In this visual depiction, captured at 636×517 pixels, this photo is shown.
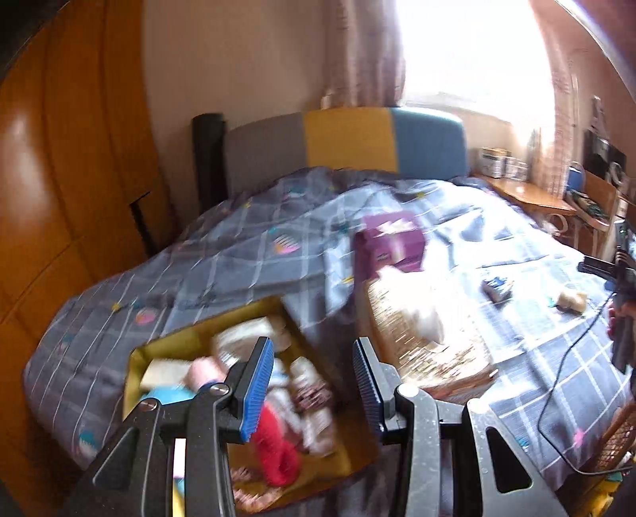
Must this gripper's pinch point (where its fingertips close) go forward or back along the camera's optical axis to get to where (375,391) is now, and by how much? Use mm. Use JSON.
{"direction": "back", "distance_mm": 54}

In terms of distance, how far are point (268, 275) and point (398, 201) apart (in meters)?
0.56

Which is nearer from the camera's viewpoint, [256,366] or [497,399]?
[256,366]

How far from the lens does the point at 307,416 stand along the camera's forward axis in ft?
0.76

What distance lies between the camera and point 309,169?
3.128 feet

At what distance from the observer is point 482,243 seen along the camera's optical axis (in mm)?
531

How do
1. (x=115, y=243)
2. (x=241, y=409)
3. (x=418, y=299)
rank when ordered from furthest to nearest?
(x=115, y=243)
(x=418, y=299)
(x=241, y=409)

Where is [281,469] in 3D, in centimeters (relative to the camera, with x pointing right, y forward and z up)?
(-3.1, 18.6, -18.9)

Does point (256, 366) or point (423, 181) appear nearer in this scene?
point (256, 366)

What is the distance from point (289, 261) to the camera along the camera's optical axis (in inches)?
21.66

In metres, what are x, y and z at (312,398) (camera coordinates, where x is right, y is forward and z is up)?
(0.000, 0.241, -0.130)

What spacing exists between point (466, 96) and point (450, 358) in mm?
1621

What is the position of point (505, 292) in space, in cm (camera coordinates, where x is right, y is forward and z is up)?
(37.4, 36.5, -2.8)

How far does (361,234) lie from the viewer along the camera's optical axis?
341mm

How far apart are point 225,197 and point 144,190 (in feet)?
1.61

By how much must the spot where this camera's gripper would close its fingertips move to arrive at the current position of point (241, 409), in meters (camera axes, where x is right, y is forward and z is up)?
(-0.023, -0.061, -0.008)

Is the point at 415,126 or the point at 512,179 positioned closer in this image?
the point at 415,126

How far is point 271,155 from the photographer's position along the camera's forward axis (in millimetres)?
965

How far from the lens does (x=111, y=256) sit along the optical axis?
0.81m

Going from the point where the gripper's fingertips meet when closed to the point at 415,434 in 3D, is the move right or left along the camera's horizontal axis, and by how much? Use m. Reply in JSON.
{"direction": "right", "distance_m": 0.029}

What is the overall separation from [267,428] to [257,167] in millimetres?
1028

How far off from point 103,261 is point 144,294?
0.54 meters

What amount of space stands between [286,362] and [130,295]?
0.51 m

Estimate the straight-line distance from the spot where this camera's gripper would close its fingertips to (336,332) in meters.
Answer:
0.24

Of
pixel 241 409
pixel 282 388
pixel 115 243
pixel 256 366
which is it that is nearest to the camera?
pixel 241 409

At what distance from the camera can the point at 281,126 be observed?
0.92 metres

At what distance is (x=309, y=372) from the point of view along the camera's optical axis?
26.9cm
